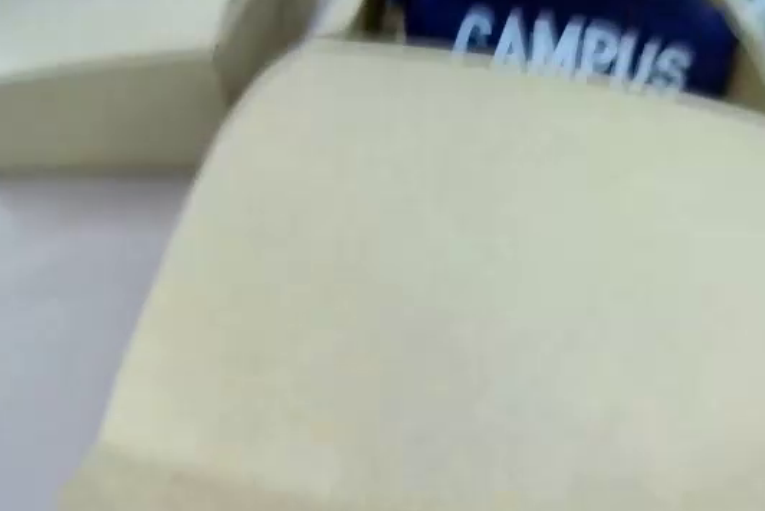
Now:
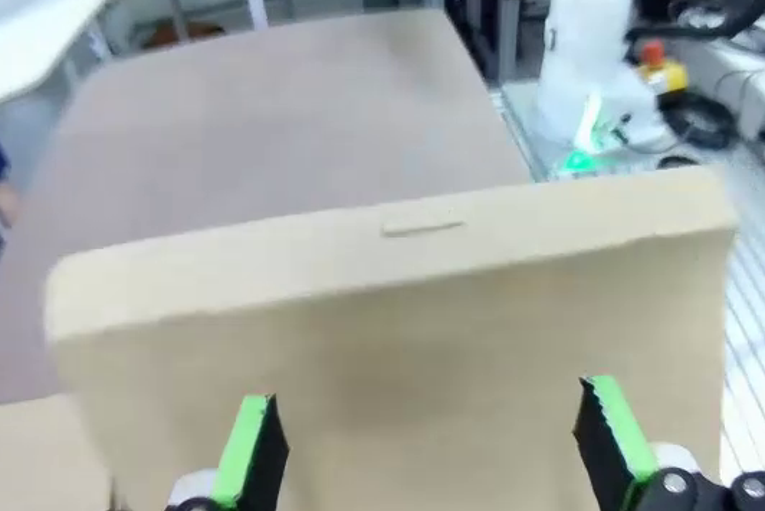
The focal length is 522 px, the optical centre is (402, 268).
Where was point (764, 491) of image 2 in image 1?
on the gripper
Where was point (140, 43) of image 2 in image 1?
out of view
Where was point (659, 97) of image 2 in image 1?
out of view
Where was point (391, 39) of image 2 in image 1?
out of view
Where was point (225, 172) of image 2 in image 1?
out of view
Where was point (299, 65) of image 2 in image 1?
out of view
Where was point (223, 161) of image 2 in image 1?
out of view
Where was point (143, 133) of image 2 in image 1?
out of view
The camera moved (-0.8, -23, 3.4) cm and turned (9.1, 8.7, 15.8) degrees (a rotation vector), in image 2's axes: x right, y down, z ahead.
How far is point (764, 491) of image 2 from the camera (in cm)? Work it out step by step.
Match in image 1: it moves with the camera, so can't triangulate
Depth by eye ≈ 7.8 cm
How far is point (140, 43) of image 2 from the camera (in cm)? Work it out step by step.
Match in image 1: out of view, so can't triangulate
Depth by eye ≈ 234.9 cm
